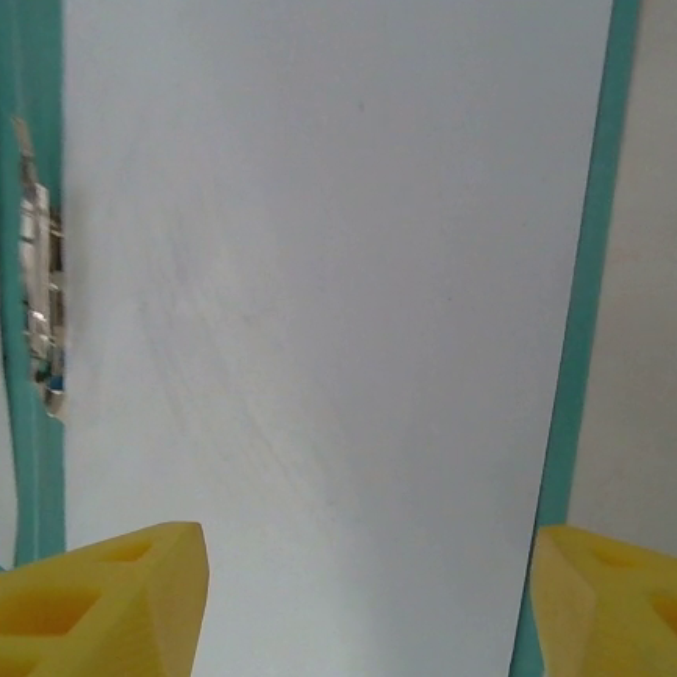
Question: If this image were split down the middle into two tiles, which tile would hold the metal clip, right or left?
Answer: Left

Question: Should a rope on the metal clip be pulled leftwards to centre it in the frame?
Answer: No

